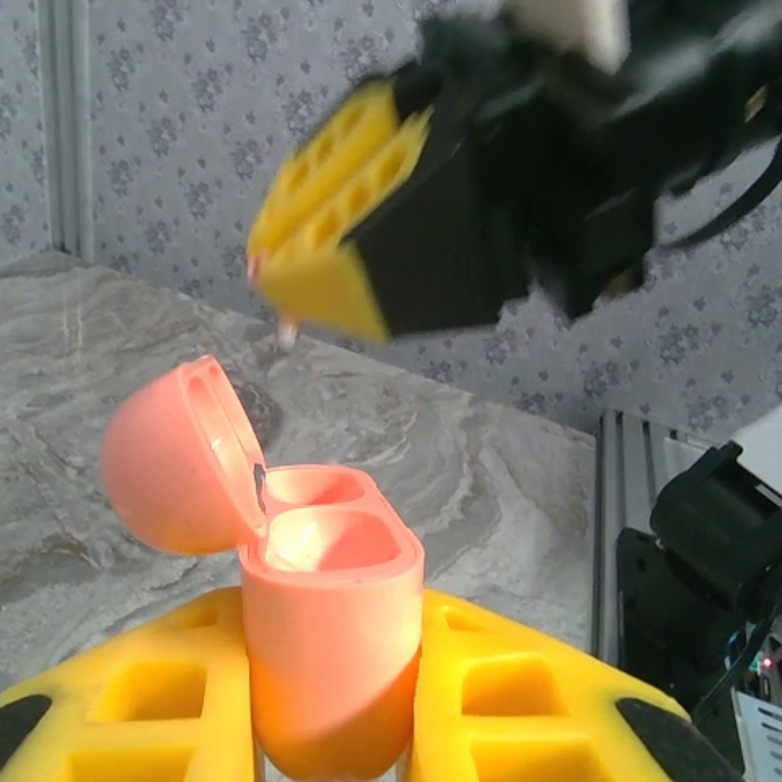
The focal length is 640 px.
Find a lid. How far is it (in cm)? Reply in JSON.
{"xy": [184, 463], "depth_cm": 6.4}
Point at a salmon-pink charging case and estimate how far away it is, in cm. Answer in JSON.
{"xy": [315, 623], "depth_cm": 6.5}
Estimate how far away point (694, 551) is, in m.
0.39
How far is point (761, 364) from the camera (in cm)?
65.1
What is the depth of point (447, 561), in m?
0.49
